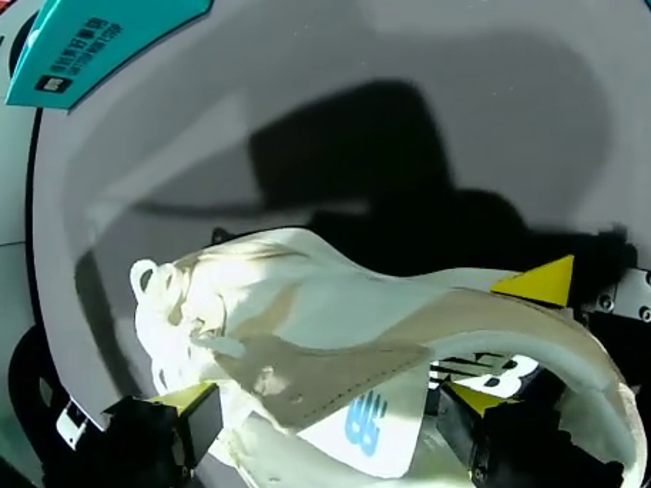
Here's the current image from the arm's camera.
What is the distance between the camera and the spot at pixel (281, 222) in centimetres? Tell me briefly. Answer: Roughly 19.3 cm.
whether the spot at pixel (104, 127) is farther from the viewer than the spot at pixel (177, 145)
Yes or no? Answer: Yes.
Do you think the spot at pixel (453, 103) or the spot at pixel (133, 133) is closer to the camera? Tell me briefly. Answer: The spot at pixel (453, 103) is nearer the lens.
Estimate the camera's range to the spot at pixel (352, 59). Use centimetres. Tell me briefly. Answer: 16.7 cm or so.
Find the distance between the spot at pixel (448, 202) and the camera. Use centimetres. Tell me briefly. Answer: 15.4 cm, roughly.
